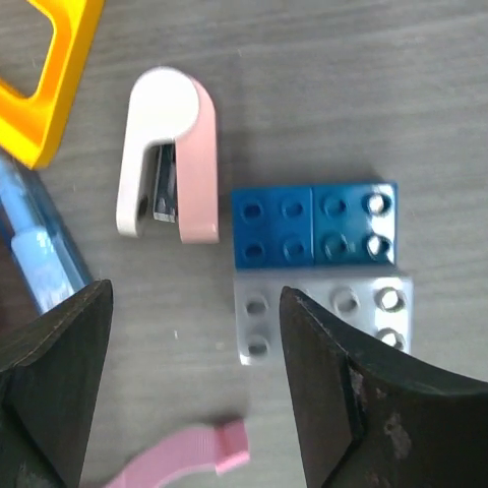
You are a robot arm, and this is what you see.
Input: Where in the image can you see a white-and-pink stapler?
Output: (170, 153)
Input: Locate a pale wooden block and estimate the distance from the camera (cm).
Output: not in the image
Input: Where in the image do you see a blue block, and how far from the camera (in cm)?
Output: (315, 224), 17.1 centimetres
Input: Work out how far the blue tube is from the camera's viewpoint. Measure in cm.
Output: approx. 19.4 centimetres
Input: What's the range from the camera to the grey block seen at (320, 284)? Measure in cm.
Output: approx. 16.0 centimetres
